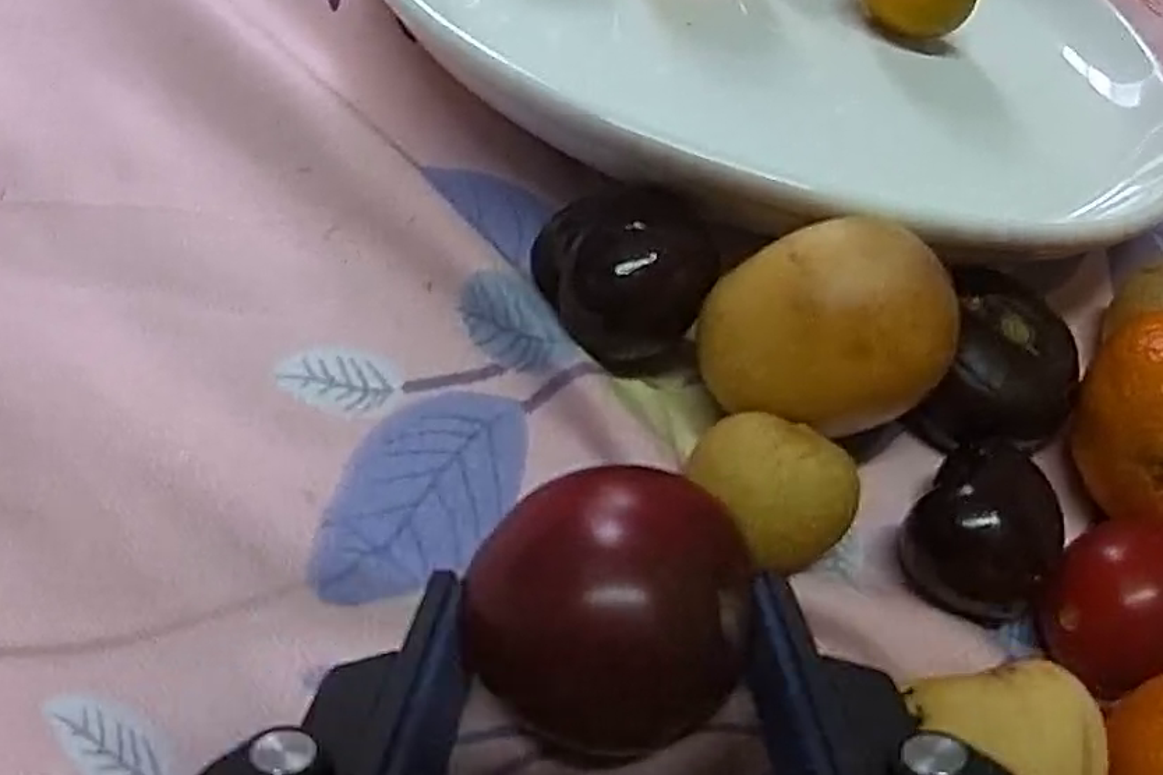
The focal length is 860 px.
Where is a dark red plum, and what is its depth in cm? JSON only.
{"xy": [607, 620], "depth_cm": 10.1}
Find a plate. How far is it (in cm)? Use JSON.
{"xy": [746, 119], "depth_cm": 20.7}
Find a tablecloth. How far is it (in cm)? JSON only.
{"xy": [49, 216], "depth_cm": 16.4}
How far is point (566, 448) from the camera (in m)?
0.150
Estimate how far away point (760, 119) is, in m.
0.209
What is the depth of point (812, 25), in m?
0.245
